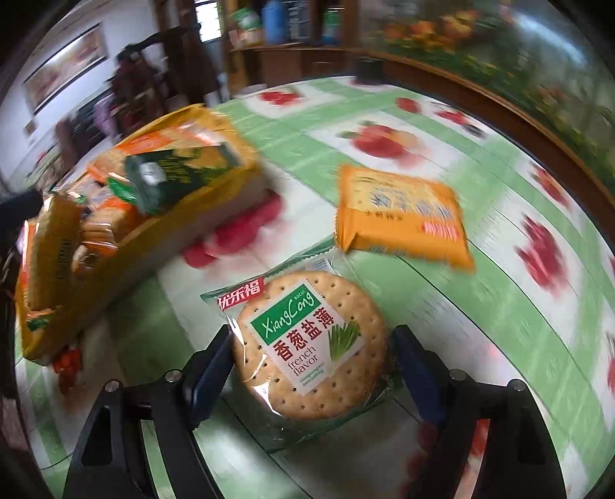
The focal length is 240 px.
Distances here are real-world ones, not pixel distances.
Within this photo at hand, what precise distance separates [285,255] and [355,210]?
0.162ft

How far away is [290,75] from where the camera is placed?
41.50 inches

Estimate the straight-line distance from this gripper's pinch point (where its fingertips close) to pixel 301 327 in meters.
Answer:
0.031

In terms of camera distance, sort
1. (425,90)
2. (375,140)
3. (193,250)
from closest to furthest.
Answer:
(193,250), (375,140), (425,90)

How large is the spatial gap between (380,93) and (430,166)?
8.75 inches

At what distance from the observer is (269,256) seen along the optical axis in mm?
140

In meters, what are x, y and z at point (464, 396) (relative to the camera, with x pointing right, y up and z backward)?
(0.050, -0.044, -0.057)

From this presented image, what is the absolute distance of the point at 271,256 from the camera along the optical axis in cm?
14.0

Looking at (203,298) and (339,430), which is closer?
(339,430)

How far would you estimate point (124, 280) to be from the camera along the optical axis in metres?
0.127

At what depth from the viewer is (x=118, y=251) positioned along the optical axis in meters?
0.108

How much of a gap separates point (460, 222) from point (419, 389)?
0.107 m

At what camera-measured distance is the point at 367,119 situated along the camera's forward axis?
24.0 cm

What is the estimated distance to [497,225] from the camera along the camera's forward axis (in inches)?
6.00

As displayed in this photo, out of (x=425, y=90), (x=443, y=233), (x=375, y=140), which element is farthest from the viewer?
(x=425, y=90)

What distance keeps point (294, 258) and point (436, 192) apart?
0.106 metres

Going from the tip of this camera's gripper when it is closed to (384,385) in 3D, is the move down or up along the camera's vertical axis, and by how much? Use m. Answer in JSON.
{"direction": "down", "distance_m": 0.022}

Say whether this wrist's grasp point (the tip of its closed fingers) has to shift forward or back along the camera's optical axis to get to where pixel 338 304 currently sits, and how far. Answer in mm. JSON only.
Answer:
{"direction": "back", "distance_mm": 23}

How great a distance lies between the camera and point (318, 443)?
86 millimetres

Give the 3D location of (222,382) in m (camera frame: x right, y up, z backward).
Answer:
(-0.039, -0.051, -0.087)

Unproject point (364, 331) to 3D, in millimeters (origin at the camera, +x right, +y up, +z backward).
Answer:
(23, -30, -101)

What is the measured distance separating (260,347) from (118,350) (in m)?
0.105

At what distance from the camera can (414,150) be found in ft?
0.668

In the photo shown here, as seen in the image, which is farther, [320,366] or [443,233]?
[443,233]

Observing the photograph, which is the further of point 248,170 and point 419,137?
point 419,137

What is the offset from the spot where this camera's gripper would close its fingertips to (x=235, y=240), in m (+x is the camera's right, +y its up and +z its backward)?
(-0.051, 0.052, -0.018)

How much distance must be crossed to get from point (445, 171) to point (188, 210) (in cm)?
21.8
